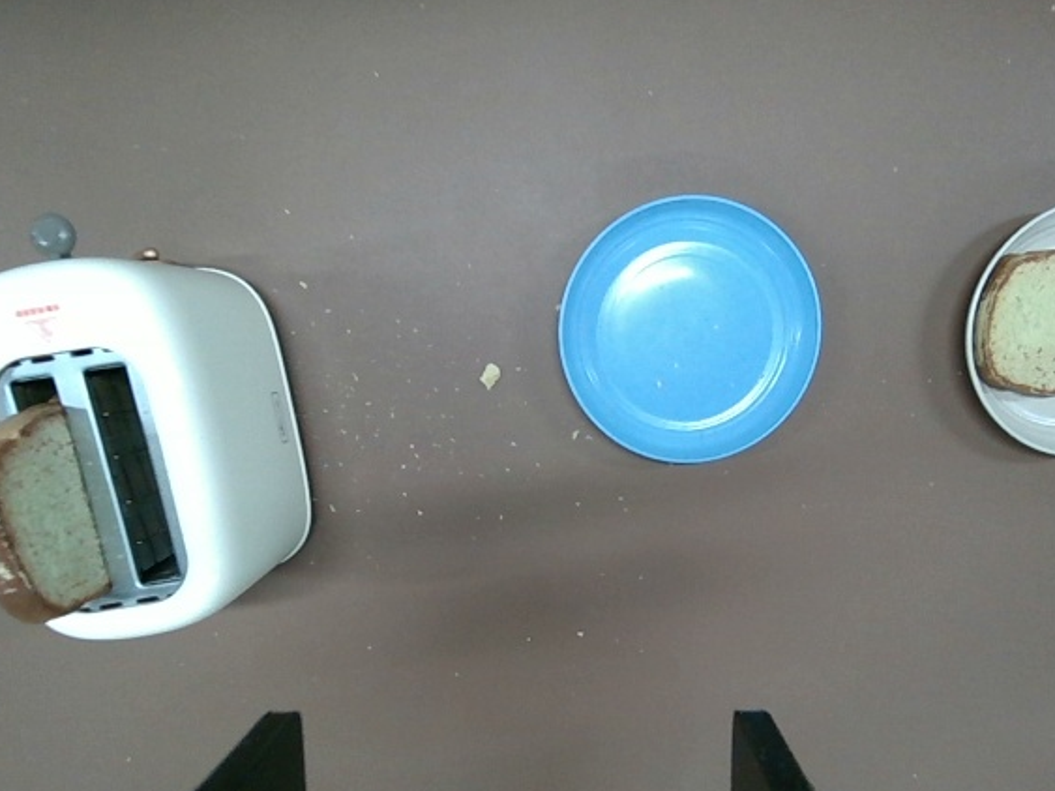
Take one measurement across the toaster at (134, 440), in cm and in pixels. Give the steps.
Real span ≈ 21.4 cm
Opposite edges: (92, 259), (179, 626)
Span in the image = √((179 − 92)² + (626 − 259)²) = 377 px
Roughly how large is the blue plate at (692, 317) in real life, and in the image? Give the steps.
Real span ≈ 20.0 cm
Opposite edges: (689, 195), (689, 462)
Span in the image = 462 − 195 = 267 px
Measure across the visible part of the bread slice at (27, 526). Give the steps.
Real span ≈ 10.2 cm
Opposite edges: (0, 425), (51, 617)
Span in the image = √((51 − 0)² + (617 − 425)²) = 199 px
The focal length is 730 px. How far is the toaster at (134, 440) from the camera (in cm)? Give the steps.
Distance = focal length × real span ÷ span in the image = 730 × 21.4 ÷ 377 = 41.4 cm
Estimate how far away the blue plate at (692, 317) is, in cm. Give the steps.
Distance = focal length × real span ÷ span in the image = 730 × 20.0 ÷ 267 = 54.7 cm
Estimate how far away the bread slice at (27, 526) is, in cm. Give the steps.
Distance = focal length × real span ÷ span in the image = 730 × 10.2 ÷ 199 = 37.4 cm
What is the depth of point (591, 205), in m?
0.552
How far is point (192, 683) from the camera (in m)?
0.608
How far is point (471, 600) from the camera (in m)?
0.602
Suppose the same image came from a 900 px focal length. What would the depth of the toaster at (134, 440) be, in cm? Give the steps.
Distance = focal length × real span ÷ span in the image = 900 × 21.4 ÷ 377 = 51.1 cm
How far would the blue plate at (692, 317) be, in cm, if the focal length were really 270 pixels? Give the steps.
Distance = focal length × real span ÷ span in the image = 270 × 20.0 ÷ 267 = 20.2 cm
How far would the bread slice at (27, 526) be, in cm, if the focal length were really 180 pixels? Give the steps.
Distance = focal length × real span ÷ span in the image = 180 × 10.2 ÷ 199 = 9.2 cm
